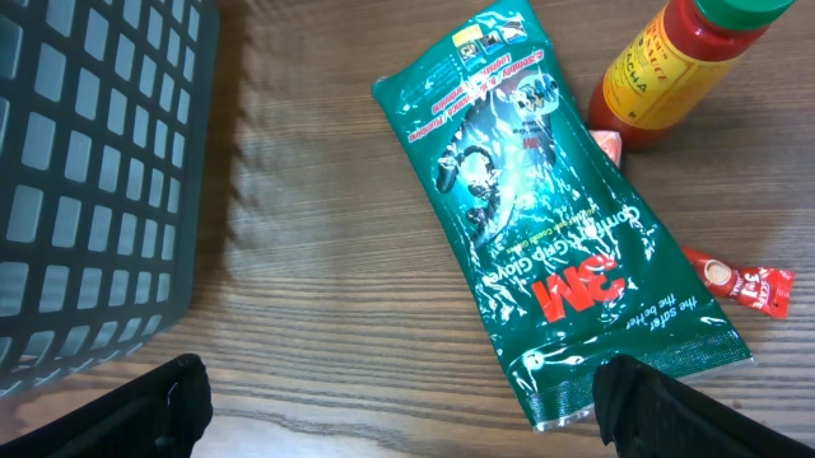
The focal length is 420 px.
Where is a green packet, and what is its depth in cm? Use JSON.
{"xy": [590, 291], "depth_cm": 27.2}
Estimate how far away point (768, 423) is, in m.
0.284
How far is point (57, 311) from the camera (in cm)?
21.6
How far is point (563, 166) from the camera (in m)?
0.282
